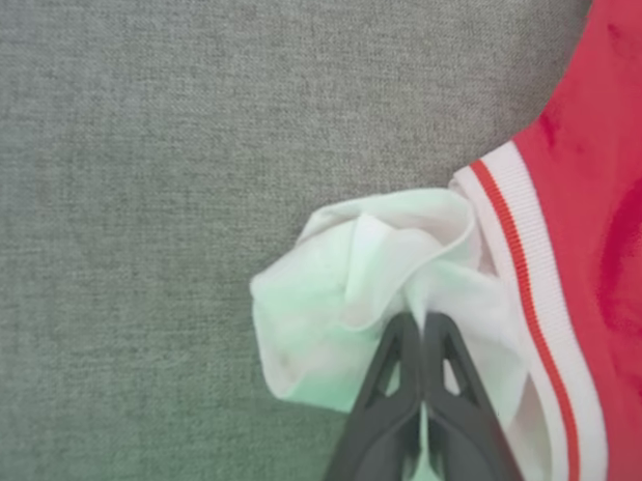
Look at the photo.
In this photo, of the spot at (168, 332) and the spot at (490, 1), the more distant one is the spot at (490, 1).
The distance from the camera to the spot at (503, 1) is 15 centimetres.
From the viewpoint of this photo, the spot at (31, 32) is 14 centimetres away.
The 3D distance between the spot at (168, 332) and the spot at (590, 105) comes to 13 centimetres.
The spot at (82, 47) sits 14 centimetres from the camera.
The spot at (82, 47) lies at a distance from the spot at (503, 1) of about 12 centimetres.
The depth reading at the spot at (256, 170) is 14 centimetres.
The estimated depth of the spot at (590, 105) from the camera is 14 centimetres.
